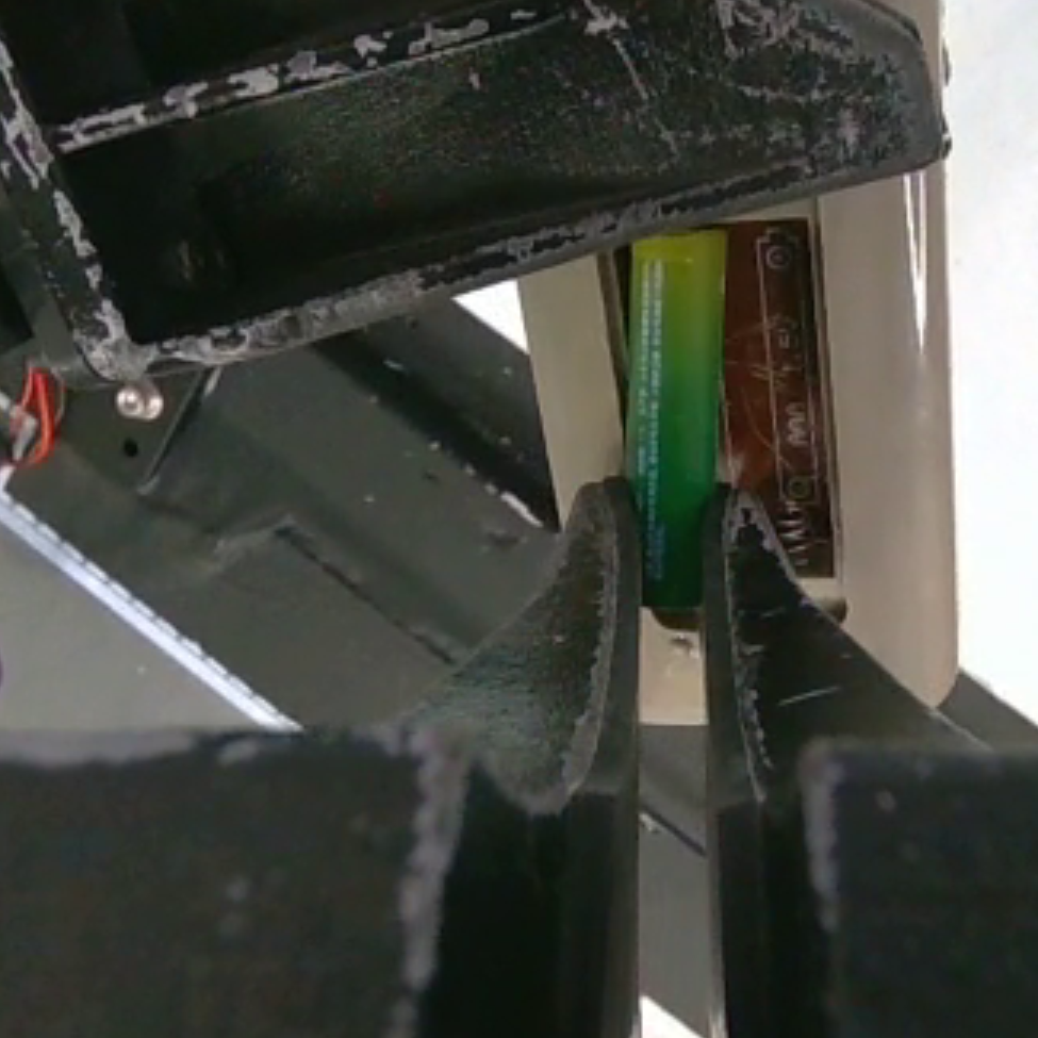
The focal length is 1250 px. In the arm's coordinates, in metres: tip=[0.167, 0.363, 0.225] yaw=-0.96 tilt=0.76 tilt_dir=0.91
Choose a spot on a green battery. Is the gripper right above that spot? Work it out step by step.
Green battery: at (678, 269)
Where the gripper would land: (892, 308)
Error right in the image ≈ 0.005 m (as if seen from straight overhead; perspective puts the point's pixel left of the landing spot)
Error up in the image ≈ 0.031 m
Image right, in the arm's axes = (cos(yaw), sin(yaw)) = (cos(-0.96), sin(-0.96)) = (0.574, -0.819)
Image up, in the arm's axes = (-sin(yaw), cos(yaw)) = (0.819, 0.574)
Move = error right × image right + error up × image up = 0.005 × (0.574, -0.819) + 0.031 × (0.819, 0.574) = (0.028, 0.014) m
New position = tip + move = (0.167, 0.363) + (0.028, 0.014) = (0.195, 0.377) m
Length of the move = √(0.028² + 0.014²) = 0.031 m
Lined up (within 0.02 m)? 0.031 ≥ 0.02, so no
